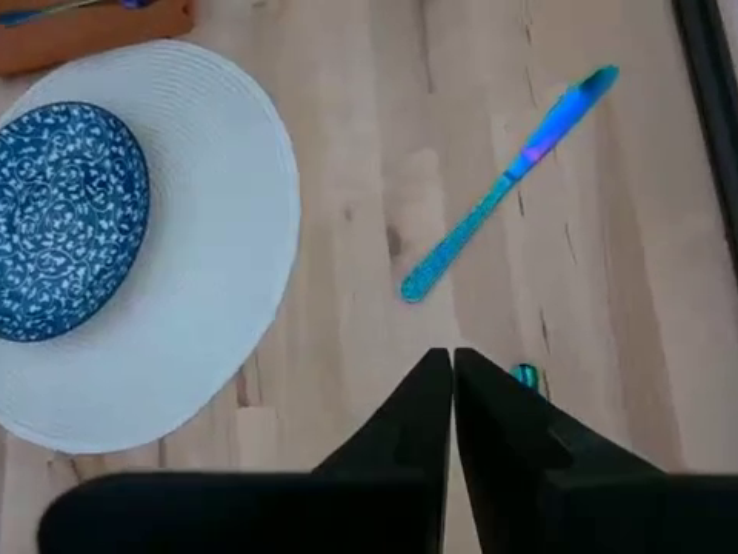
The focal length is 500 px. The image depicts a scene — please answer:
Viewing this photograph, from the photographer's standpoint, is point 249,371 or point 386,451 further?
point 249,371

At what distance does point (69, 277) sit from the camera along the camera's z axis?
0.446m

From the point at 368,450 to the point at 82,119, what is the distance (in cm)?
50.5

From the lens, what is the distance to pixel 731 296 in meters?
0.304

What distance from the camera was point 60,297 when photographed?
1.457 ft

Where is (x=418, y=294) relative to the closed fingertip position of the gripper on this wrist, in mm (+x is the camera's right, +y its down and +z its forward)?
(19, -6, 254)

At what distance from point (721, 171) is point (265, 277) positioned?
1.093 ft

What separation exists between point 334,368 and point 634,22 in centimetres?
33.7

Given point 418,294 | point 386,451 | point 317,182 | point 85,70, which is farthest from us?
point 85,70

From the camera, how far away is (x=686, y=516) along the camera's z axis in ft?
0.109

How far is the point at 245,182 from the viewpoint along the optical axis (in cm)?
42.2

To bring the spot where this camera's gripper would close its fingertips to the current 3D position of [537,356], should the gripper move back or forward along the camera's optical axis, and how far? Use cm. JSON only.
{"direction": "forward", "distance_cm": 22.4}

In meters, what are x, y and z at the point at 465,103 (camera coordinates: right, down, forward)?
(0.074, -0.133, 0.380)

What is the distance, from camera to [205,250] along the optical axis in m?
0.421

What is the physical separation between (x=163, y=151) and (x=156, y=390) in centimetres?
20.6

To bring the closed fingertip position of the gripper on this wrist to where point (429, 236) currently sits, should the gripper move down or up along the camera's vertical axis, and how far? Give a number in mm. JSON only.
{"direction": "up", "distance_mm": 49}

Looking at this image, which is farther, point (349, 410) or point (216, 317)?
point (216, 317)

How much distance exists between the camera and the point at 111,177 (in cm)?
45.5

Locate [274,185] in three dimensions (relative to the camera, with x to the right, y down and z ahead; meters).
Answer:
(-0.077, -0.075, 0.414)

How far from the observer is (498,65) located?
1.238 ft

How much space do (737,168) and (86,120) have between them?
1.705 ft

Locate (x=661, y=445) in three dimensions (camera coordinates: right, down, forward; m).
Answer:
(0.185, 0.106, 0.301)

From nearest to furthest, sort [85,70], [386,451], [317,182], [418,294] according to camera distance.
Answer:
[386,451] → [418,294] → [317,182] → [85,70]

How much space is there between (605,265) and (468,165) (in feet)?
0.399

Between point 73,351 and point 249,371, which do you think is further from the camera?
point 73,351

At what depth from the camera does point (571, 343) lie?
0.327m

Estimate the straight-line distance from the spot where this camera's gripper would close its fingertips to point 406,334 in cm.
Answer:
25.4
